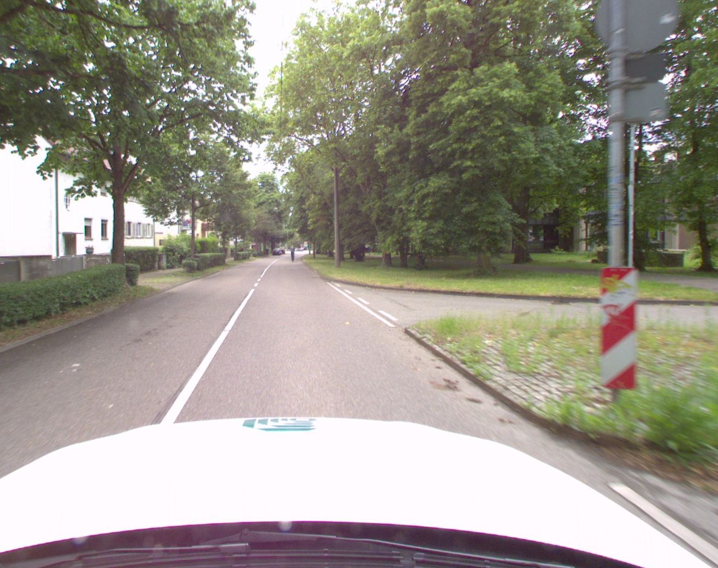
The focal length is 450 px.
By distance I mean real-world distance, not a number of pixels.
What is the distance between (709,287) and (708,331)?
9252 millimetres

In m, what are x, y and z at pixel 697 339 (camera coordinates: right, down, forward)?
(4.59, 0.71, 7.44)

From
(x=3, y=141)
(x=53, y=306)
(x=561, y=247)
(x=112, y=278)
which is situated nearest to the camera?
(x=53, y=306)

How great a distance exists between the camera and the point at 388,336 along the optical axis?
26.4ft

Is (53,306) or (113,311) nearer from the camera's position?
(53,306)

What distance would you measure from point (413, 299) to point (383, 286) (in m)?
4.04

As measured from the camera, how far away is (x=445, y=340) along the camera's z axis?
676cm

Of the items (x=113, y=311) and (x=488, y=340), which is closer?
(x=488, y=340)

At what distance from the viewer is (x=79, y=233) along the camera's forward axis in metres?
22.7

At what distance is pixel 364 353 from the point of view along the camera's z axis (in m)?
6.80

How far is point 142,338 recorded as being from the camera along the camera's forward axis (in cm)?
733

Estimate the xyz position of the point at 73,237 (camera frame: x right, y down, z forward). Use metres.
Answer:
(-16.10, -2.52, 22.86)

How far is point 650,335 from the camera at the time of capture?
7172mm

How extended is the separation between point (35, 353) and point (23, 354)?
174 mm

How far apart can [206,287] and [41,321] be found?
976 cm

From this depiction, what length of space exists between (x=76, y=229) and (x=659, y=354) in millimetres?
26153

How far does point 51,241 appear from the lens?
67.4 ft

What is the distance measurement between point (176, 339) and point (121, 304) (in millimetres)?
5428

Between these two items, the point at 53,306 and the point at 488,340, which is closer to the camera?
the point at 488,340

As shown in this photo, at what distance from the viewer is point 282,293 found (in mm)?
15186

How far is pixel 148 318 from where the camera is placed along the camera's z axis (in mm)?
9680

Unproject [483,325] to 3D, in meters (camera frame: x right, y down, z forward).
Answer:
(1.97, 0.66, 8.13)

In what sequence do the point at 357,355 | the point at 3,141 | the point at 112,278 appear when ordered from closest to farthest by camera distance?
the point at 357,355, the point at 3,141, the point at 112,278
